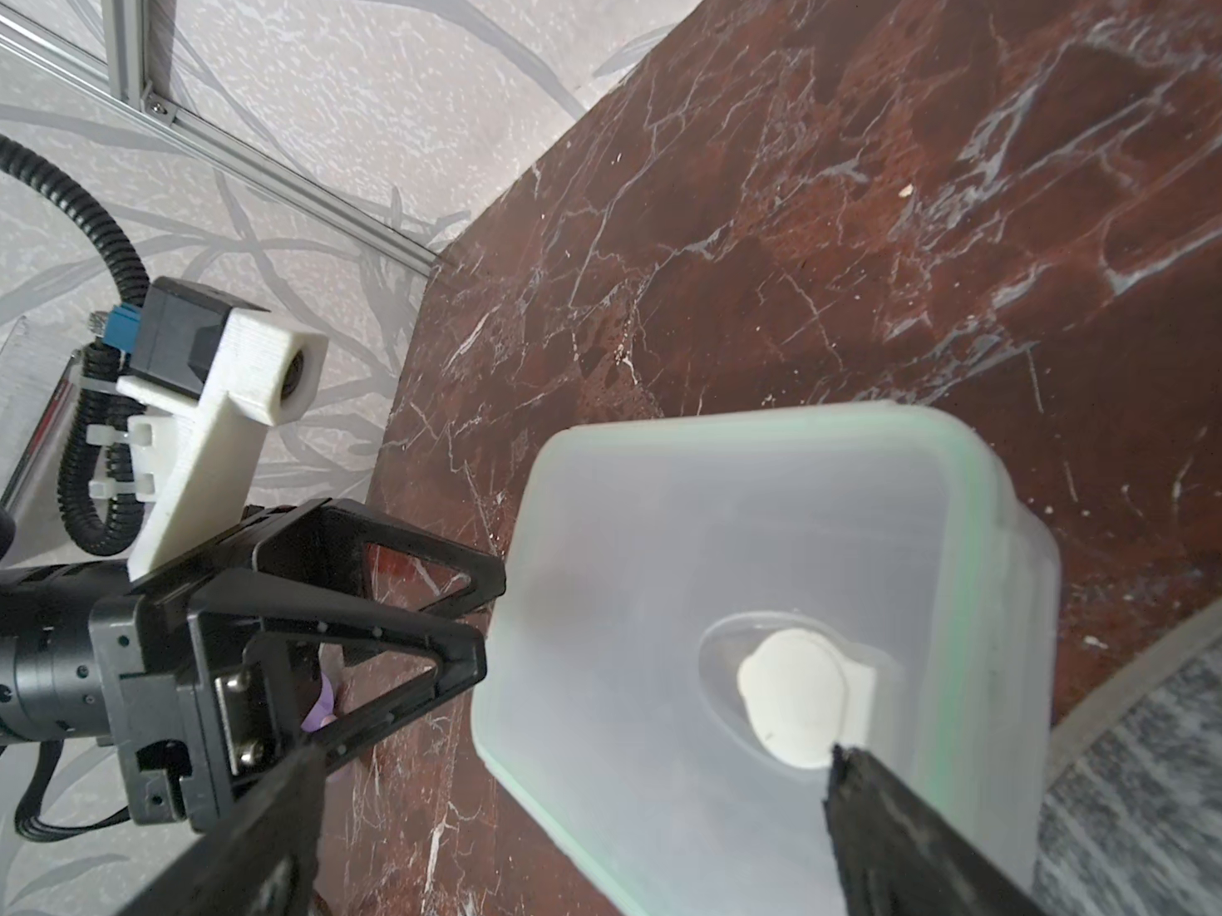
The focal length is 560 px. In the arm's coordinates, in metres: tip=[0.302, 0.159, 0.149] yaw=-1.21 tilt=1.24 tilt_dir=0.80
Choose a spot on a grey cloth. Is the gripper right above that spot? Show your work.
Grey cloth: pixel (1215, 818)
Going straight down, the gripper lands at: (941, 804)
Offset right in the image: about 0.058 m
Offset up in the image: about -0.004 m
Image right, in the arm's axes = (cos(yaw), sin(yaw)) = (cos(-1.21), sin(-1.21)) = (0.353, -0.936)
Image up, in the arm's axes = (-sin(yaw), cos(yaw)) = (0.936, 0.353)
Move = offset right * image right + offset up * image up = 0.058 * (0.353, -0.936) + (-0.004) * (0.936, 0.353) = (0.017, -0.056) m
Goal = tip + move = (0.302, 0.159) + (0.017, -0.056) = (0.319, 0.103) m
Length of the move = sqrt(0.017^2 + (-0.056)^2) = 0.059 m
Lined up (within 0.02 m)? 0.059 >= 0.02, so no
